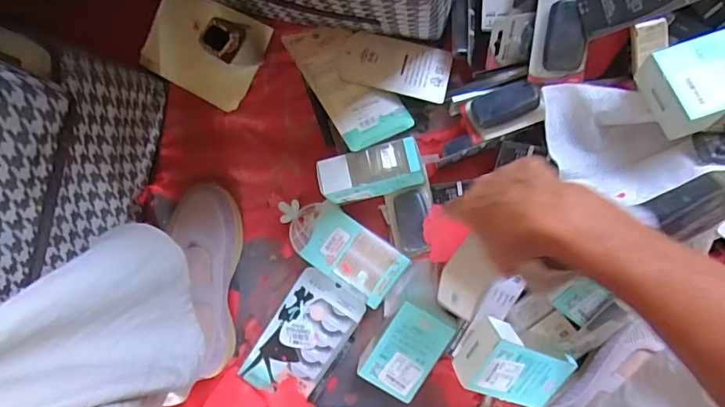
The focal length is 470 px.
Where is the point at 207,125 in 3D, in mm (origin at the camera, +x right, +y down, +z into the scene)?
(-193, -97, 591)

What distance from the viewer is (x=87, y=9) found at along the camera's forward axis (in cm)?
53.6

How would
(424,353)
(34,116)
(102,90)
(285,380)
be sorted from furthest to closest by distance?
(285,380)
(424,353)
(102,90)
(34,116)

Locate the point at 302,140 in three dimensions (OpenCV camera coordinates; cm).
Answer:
(-7.2, -7.6, 57.2)

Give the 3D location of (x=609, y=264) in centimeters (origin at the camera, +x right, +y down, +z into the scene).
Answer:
(14.0, 3.4, 26.9)

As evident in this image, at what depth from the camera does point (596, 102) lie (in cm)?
44.7

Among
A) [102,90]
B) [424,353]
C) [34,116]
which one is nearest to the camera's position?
[34,116]

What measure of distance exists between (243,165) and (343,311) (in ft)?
0.715

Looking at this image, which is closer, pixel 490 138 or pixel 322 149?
pixel 490 138

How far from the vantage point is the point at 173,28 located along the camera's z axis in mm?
572

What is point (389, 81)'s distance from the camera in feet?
1.707

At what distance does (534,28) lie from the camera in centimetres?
47.3

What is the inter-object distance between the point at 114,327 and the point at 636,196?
46.8 centimetres

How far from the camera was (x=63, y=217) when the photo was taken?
46.9 cm

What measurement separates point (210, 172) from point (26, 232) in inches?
8.66

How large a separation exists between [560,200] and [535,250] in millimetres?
36

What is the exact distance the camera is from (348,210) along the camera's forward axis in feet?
1.878

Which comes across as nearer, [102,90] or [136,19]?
[102,90]

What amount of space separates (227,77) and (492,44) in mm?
309

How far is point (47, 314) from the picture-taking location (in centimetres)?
32.0

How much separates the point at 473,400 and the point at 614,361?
0.167 metres

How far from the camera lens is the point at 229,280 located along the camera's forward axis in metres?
0.587

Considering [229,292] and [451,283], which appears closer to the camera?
[451,283]
